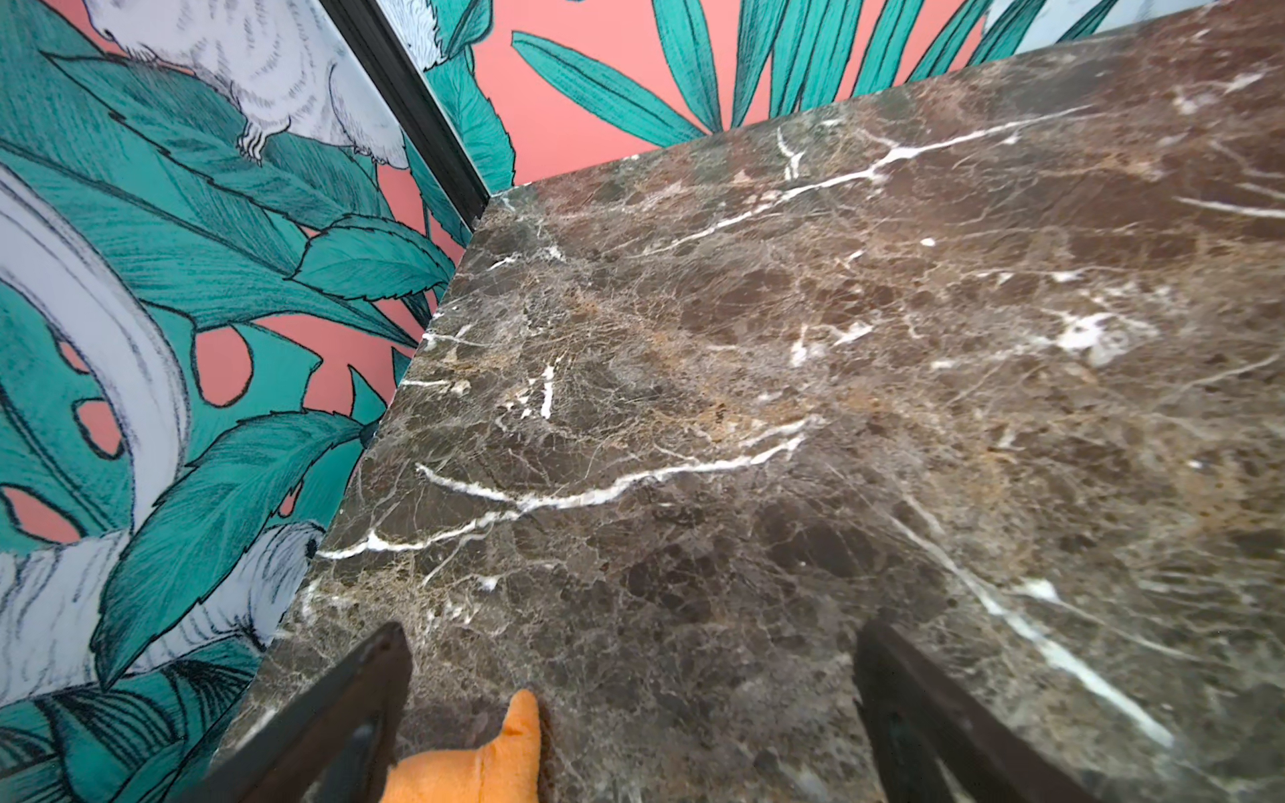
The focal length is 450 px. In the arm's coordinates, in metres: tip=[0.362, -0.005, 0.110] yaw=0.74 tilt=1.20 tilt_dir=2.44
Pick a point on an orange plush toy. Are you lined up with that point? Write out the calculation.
Orange plush toy: at (487, 765)
Spot straight below the gripper: (710, 714)
Offset right in the image ≈ -0.076 m
Offset up in the image ≈ -0.013 m
Image right, in the arm's axes = (cos(yaw), sin(yaw)) = (cos(0.74), sin(0.74)) = (0.738, 0.674)
Image up, in the arm's axes = (-sin(yaw), cos(yaw)) = (-0.674, 0.738)
Move = offset right · image right + offset up · image up = -0.076 · (0.738, 0.674) + (-0.013) · (-0.674, 0.738) = (-0.047, -0.061) m
Goal = tip + move = (0.362, -0.005) + (-0.047, -0.061) = (0.315, -0.066) m
Length of the move = √((-0.047)² + (-0.061)²) = 0.077 m
Lined up (within 0.02 m)? 0.077 ≥ 0.02, so no
